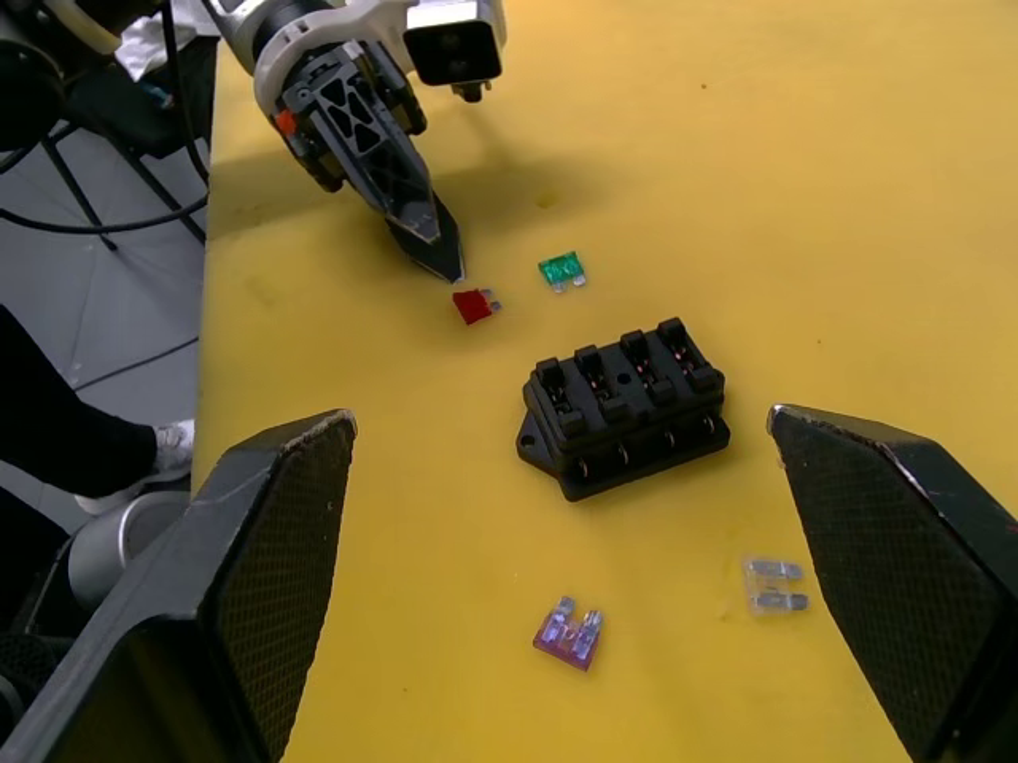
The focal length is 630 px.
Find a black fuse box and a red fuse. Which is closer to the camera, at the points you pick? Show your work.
Black fuse box: at (624, 412), depth ~ 20.7 cm
Red fuse: at (474, 302), depth ~ 28.3 cm
Comparison: 20.7 < 28.3
Closer: black fuse box
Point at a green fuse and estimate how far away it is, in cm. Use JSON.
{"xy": [563, 269], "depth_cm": 29.0}
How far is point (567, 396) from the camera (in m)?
0.22
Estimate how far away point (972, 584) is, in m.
0.06
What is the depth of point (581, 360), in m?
0.22
